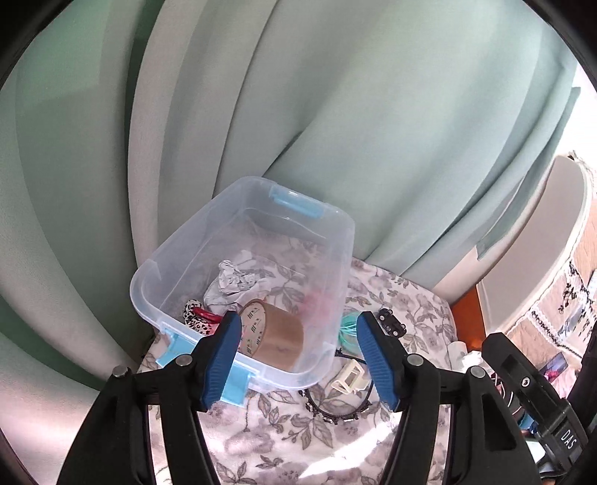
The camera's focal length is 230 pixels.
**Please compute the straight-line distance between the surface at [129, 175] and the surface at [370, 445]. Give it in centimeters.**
50.3 centimeters or so.

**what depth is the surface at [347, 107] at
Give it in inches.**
It's 11.4 inches away.

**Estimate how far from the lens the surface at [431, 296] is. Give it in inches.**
It's 22.1 inches away.

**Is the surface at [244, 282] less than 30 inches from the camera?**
yep

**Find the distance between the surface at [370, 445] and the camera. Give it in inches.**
10.1 inches from the camera.

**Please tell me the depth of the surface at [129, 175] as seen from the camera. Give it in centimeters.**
The surface at [129, 175] sits about 19.9 centimeters away.

